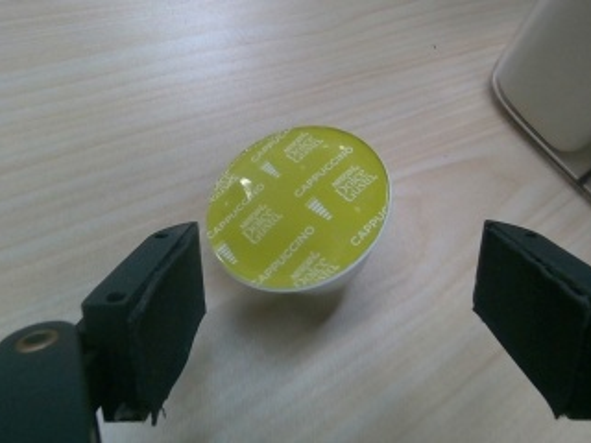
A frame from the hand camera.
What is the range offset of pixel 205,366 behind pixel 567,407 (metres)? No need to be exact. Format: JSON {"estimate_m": 0.05}
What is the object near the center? It is a Dolce Gusto cappuccino capsule.
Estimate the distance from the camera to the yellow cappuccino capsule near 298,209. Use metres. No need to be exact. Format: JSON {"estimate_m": 0.11}
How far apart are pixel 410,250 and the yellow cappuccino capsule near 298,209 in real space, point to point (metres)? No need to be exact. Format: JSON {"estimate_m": 0.06}
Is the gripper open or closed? The gripper is open.
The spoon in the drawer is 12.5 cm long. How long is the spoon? The spoon is 12.5 cm long.
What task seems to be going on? The gripper seems to be about to pick up a coffee capsule.
